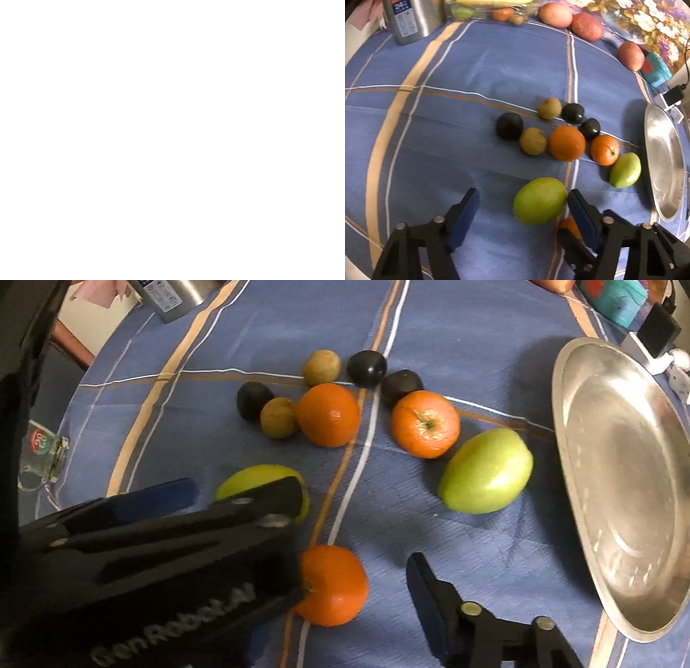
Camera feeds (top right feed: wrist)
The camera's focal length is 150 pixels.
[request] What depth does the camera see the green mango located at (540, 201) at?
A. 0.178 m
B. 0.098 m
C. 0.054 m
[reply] B.
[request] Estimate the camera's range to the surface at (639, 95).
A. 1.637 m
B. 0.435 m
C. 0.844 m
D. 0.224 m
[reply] D.
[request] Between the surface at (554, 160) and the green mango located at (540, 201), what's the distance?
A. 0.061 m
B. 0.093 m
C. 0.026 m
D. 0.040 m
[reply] A.
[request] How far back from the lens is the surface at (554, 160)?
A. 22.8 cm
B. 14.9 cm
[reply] B.
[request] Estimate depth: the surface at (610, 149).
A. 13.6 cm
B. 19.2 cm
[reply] A.
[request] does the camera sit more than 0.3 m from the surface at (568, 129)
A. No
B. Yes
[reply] A.
